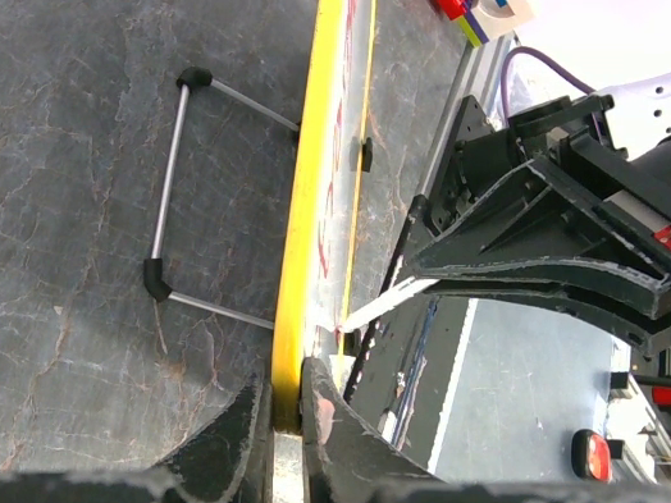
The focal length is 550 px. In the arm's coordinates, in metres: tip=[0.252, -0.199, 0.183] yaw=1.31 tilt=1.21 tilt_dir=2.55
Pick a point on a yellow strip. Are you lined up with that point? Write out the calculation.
Yellow strip: pixel (287, 351)
Spot straight below the gripper: (61, 392)
Offset right in the picture ≈ -0.017 m (measured in the arm's xy plane; from this camera angle, the point appears right of the landing spot)
Offset up in the picture ≈ 0.003 m
Picture right, in the arm's axes = (cos(yaw), sin(yaw)) = (cos(1.31), sin(1.31)) = (0.258, 0.966)
Picture up, in the arm's axes = (-sin(yaw), cos(yaw)) = (-0.966, 0.258)
Move = offset right × picture right + offset up × picture up = -0.017 × (0.258, 0.966) + 0.003 × (-0.966, 0.258) = (-0.007, -0.016) m
Goal = tip + move = (0.252, -0.199) + (-0.007, -0.016) = (0.245, -0.215) m
Length of the move = √((-0.007)² + (-0.016)²) = 0.017 m
Lined up (within 0.02 m)? 0.017 < 0.02, so yes
